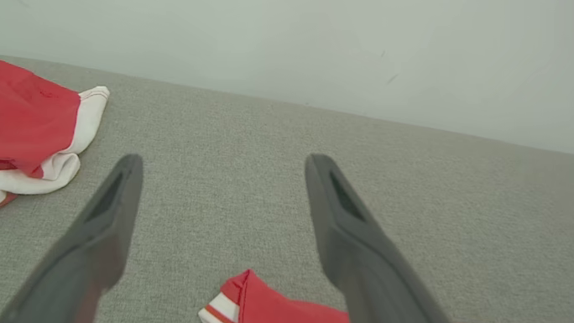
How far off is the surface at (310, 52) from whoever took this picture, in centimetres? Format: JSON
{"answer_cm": 60.4}
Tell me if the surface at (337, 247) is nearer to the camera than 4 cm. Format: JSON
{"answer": false}
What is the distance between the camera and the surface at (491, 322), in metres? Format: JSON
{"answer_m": 0.299}
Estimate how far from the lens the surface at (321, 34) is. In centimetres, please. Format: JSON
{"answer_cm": 59.1}
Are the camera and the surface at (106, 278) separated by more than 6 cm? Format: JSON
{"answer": true}
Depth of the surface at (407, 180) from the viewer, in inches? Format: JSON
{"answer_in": 15.8}
